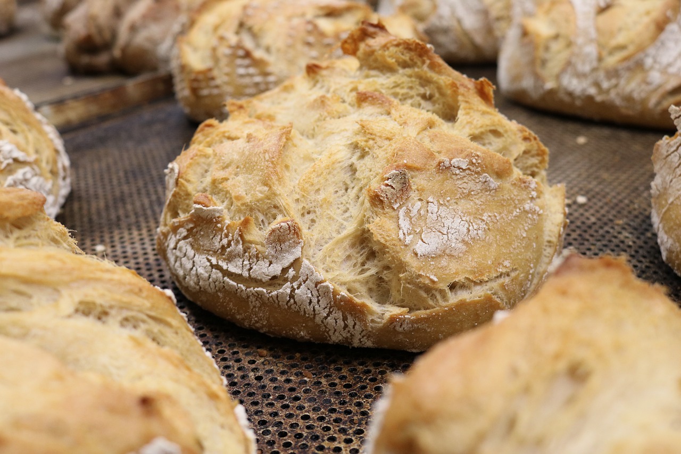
more distant of point 572,289 / point 375,360:
Point 375,360.
point 528,199 distance from viewpoint:
281 mm.
depth reading for point 314,371:
269 mm.
the rustic bread roll near 362,204 range from camera:
273 mm.
Euclidean the rustic bread roll near 362,204–point 572,289:
90 mm.
point 528,199–point 375,360 distance:
65 mm.
